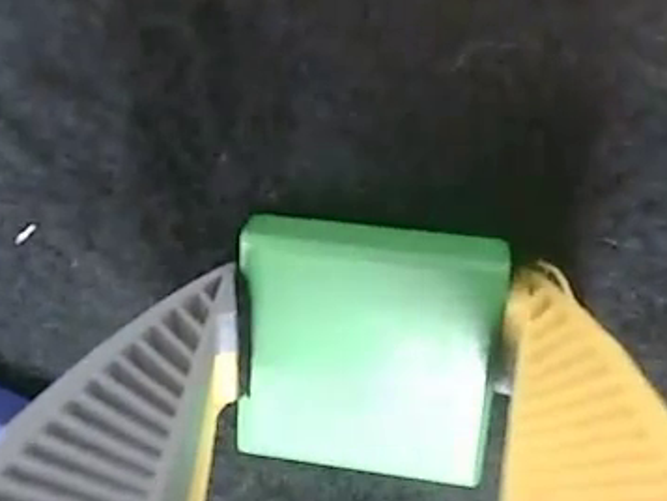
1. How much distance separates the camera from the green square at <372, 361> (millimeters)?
131 millimeters or so.
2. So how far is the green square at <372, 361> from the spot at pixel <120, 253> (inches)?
I'd say 1.7 inches.
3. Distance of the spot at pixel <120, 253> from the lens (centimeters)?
The camera is 13.8 centimeters from the spot at pixel <120, 253>.
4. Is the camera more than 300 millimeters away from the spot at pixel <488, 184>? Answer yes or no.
no
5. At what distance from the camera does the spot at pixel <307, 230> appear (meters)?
I'd say 0.124 meters.
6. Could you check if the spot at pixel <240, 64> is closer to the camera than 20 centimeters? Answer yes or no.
yes
